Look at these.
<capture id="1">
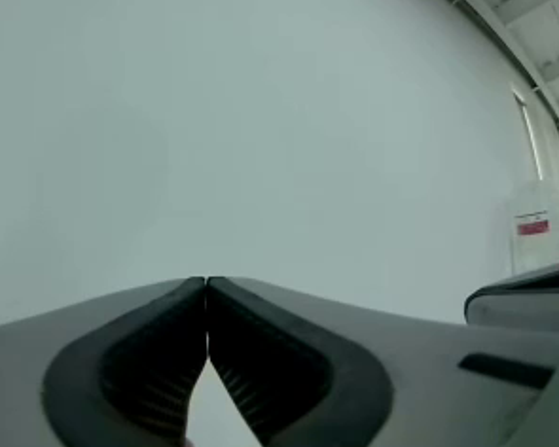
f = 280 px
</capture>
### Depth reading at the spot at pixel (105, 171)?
40.2 centimeters

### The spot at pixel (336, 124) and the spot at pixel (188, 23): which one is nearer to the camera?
The spot at pixel (188, 23)

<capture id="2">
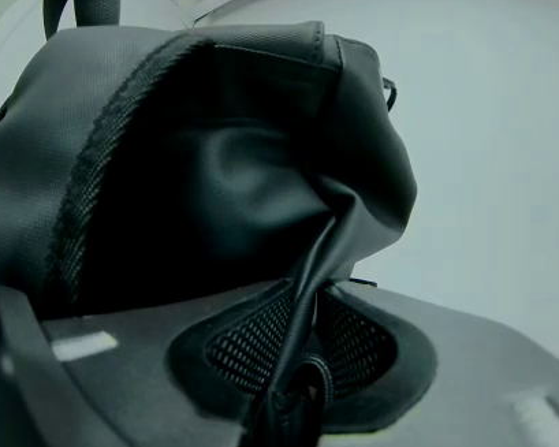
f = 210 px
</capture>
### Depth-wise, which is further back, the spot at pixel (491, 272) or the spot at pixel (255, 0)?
The spot at pixel (255, 0)

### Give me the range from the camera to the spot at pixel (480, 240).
35.5 centimeters

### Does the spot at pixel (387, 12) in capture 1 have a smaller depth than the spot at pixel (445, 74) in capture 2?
Nope

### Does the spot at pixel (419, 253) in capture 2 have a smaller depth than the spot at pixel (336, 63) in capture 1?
Yep

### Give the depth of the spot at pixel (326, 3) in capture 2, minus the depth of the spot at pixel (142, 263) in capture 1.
21.3 centimeters

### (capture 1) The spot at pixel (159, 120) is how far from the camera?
45.8 centimeters

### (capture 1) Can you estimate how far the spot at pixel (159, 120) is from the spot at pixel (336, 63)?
57.0 centimeters

